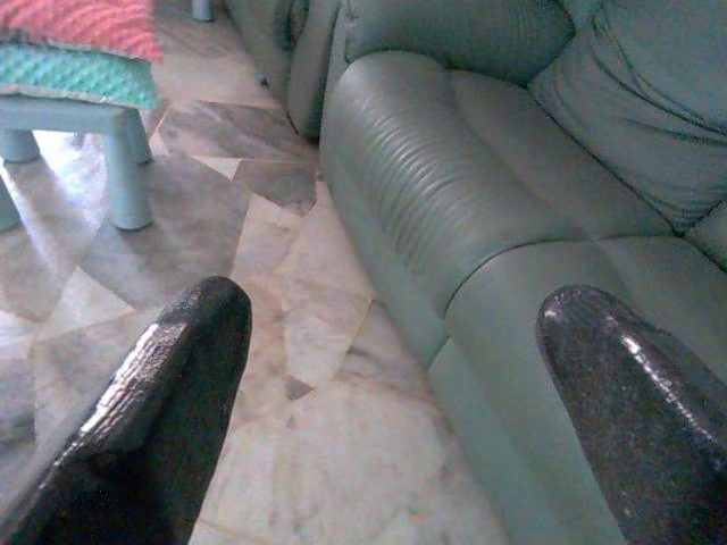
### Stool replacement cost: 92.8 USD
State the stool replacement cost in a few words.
92.8 USD

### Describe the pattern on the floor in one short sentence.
The floor has irregular, angular pieces of white, beige and grey with marble-like veining.

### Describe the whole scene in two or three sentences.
A green, leather-like sofa runs along the right side of a room with a marble-look floor. On the left, a small light blue stool holds a red textured item stacked on a teal one. Two dark gripper fingers reach into the view from the bottom corners.

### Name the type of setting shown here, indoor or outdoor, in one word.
Indoor

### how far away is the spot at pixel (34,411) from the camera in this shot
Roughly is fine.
About 30 inches.

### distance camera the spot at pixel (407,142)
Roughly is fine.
About 32 inches.

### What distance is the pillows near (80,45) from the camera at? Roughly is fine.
About 32 inches.

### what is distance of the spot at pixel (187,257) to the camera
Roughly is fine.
About 42 inches.

